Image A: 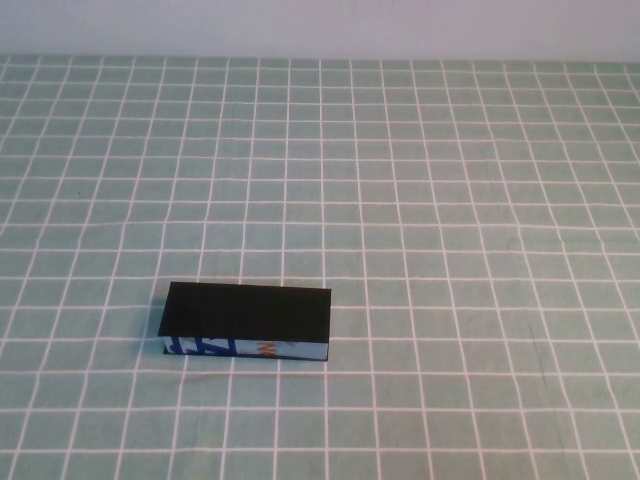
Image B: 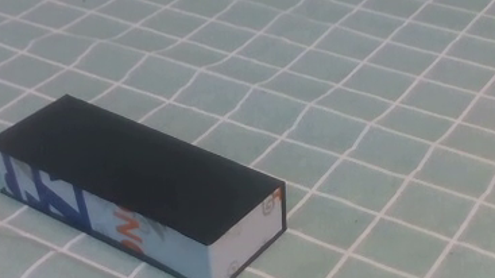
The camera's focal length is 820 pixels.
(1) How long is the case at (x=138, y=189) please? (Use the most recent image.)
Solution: About 18.1cm
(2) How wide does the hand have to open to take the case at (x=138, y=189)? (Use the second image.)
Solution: About 7.6cm
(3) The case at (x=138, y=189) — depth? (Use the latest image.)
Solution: About 47.2cm
